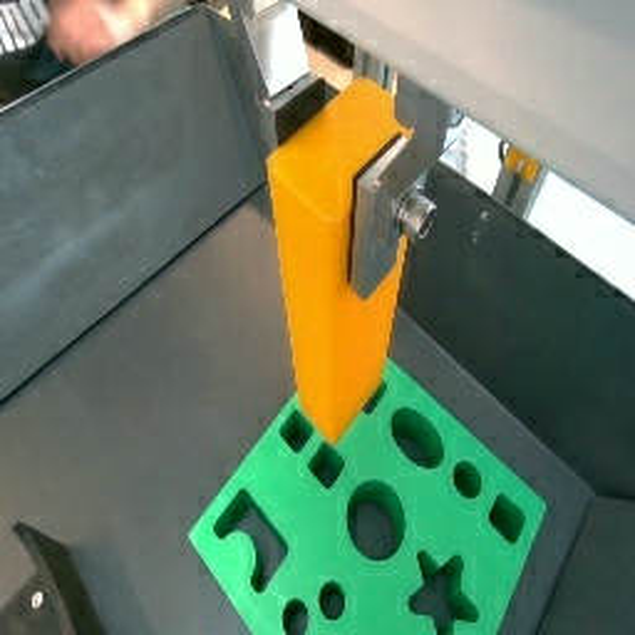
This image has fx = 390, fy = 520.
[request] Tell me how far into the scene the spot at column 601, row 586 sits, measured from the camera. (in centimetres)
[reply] ~33.2 cm
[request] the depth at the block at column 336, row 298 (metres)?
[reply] ~0.146 m
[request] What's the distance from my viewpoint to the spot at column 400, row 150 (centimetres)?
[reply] ~12.0 cm
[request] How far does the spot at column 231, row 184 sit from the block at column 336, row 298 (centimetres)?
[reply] ~47.6 cm
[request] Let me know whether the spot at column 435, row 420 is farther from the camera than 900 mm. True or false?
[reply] false
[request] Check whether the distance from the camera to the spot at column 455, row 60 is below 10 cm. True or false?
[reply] true
